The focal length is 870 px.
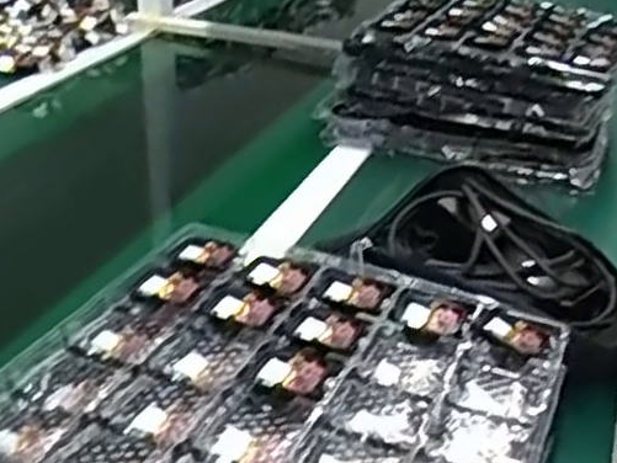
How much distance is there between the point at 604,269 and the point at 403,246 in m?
0.149

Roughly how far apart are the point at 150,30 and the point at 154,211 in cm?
33.7

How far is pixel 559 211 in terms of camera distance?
0.945m

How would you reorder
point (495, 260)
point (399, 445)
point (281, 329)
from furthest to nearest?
point (495, 260) > point (281, 329) > point (399, 445)

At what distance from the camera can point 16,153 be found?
4.891 ft

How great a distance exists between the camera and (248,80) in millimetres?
1707

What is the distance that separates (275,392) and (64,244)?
1.159m

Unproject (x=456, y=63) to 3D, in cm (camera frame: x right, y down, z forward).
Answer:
(15.8, -17.8, 94.0)

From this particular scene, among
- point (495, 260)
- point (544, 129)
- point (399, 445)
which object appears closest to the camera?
point (399, 445)

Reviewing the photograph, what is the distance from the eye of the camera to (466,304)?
1.882ft

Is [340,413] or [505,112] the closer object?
[340,413]

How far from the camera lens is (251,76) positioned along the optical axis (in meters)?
1.704

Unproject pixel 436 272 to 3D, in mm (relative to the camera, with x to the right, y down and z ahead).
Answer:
(88, 29, 598)

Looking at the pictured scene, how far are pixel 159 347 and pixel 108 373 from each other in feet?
0.121

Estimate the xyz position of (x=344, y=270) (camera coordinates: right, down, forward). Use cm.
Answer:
(2.5, 2.8, 60.8)

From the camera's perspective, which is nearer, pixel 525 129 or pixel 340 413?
pixel 340 413

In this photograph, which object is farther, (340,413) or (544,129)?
(544,129)

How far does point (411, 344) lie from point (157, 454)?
0.586 feet

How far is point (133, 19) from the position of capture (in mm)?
1403

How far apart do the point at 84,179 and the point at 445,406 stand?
116.3cm

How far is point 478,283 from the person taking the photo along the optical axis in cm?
59.0

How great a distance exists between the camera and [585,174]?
0.911m

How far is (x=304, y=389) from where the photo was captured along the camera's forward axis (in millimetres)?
483
